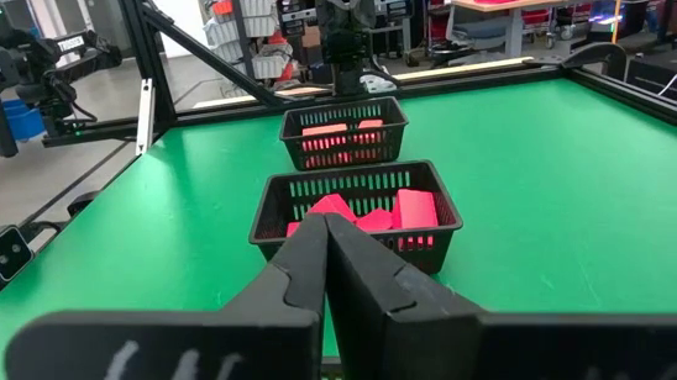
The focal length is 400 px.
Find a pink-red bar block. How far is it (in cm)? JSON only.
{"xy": [414, 215], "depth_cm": 30.5}
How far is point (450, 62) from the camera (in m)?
3.461
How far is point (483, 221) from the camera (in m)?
0.351
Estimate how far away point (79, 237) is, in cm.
43.7
